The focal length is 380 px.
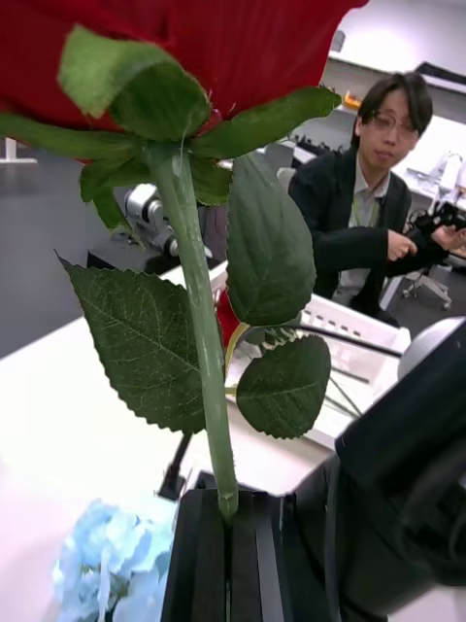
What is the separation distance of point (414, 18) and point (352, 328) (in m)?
5.43

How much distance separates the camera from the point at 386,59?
15.248ft

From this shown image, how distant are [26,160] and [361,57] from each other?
421.1cm

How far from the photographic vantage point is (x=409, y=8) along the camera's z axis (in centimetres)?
441.2

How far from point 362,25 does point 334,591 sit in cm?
594.4

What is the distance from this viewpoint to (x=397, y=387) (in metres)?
0.19

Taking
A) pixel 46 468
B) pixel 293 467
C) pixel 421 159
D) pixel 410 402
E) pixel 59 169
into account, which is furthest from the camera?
pixel 59 169

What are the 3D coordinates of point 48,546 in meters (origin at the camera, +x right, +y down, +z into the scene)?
(-0.167, 0.216, 0.345)

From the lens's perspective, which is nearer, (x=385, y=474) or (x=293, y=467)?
(x=385, y=474)

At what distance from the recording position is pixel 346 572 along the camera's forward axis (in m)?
0.20

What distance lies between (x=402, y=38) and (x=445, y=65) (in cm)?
60.6

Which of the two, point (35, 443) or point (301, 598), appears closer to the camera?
point (301, 598)

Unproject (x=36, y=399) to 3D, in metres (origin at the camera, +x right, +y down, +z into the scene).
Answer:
(-0.249, 0.114, 0.485)

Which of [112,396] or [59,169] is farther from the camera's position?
[59,169]

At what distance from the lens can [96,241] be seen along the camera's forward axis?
2839 mm

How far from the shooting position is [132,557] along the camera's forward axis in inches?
10.50

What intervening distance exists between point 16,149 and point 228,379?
15.236 ft

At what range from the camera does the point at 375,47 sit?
4.65 m

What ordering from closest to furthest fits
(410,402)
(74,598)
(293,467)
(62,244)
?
1. (410,402)
2. (74,598)
3. (293,467)
4. (62,244)

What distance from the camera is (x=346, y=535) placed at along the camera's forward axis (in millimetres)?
203

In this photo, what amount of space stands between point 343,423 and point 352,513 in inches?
16.30

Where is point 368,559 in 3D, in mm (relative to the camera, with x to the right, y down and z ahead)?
(71, 128, 194)

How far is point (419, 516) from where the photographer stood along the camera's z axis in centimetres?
17.7
